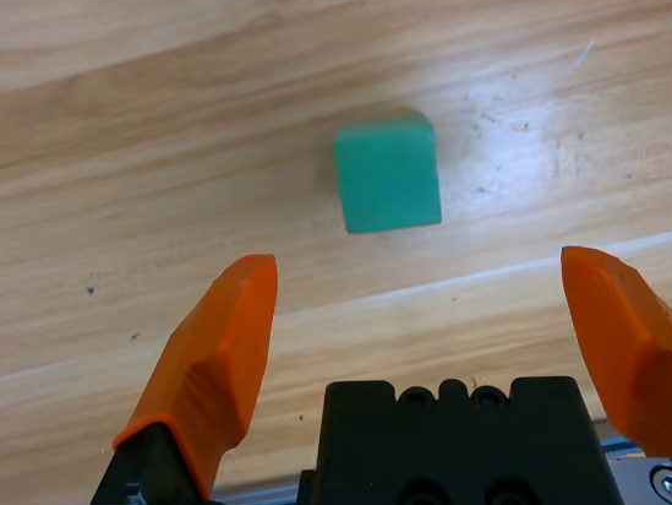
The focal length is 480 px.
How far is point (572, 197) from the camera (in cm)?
23.9
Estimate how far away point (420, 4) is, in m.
0.206
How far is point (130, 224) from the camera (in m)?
0.241
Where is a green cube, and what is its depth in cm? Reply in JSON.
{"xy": [387, 167], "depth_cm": 18.9}
